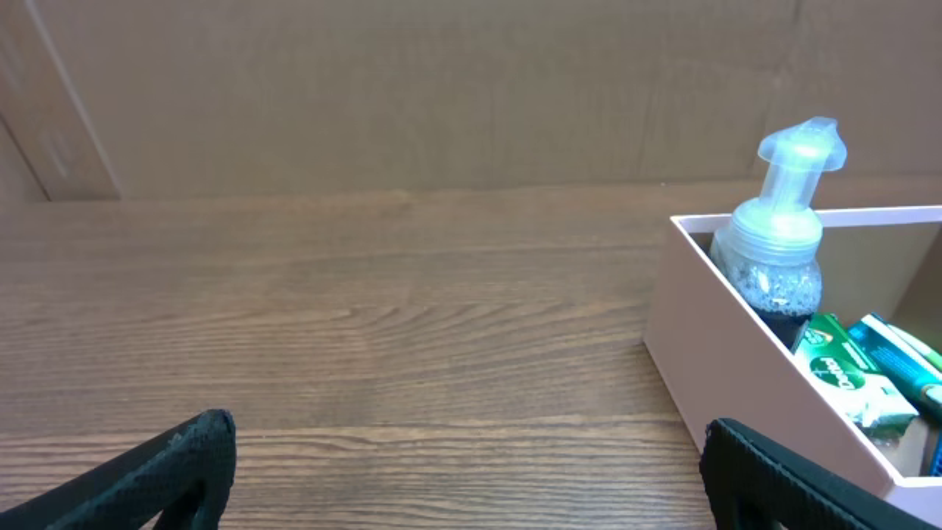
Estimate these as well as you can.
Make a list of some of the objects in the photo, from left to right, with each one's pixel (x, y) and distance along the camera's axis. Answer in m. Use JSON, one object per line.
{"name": "pink open box", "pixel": [714, 357], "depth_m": 0.248}
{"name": "clear pump bottle", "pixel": [769, 246], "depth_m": 0.237}
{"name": "green and white packet", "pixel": [848, 379], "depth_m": 0.275}

